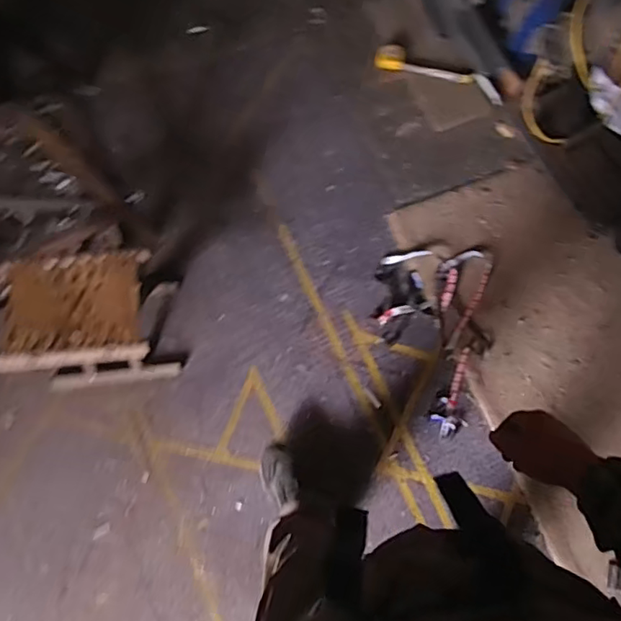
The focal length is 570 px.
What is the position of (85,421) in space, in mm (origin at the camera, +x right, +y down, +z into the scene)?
(-526, 263, 1445)

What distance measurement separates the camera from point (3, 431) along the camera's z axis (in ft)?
4.82

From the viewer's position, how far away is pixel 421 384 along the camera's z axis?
141.7 centimetres

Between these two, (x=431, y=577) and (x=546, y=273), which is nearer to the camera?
(x=431, y=577)

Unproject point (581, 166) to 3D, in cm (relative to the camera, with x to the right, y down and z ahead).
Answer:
(75.5, -39.9, 148.2)

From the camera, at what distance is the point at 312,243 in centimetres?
152.9

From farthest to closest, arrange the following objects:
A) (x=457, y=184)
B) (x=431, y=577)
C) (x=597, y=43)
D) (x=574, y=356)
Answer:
(x=457, y=184) → (x=574, y=356) → (x=597, y=43) → (x=431, y=577)

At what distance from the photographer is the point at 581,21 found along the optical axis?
3.854ft

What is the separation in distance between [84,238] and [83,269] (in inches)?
11.44

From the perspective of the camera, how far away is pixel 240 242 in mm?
1551

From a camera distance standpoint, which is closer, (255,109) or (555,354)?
(555,354)

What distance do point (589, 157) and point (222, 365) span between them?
3.712ft

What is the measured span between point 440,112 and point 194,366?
99.3 centimetres

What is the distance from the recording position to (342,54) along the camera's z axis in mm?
1719

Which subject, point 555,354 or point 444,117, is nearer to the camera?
point 555,354

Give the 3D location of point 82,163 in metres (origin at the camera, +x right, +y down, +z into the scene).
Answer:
(-0.582, -0.385, 1.560)

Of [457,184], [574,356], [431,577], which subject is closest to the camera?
[431,577]

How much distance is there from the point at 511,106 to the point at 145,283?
112.0 centimetres

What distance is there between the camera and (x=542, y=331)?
1.43 meters

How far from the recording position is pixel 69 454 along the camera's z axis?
143.1 centimetres

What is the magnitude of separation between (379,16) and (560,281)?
0.98 metres

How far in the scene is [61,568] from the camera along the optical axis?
4.437 feet

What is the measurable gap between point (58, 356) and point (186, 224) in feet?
1.61
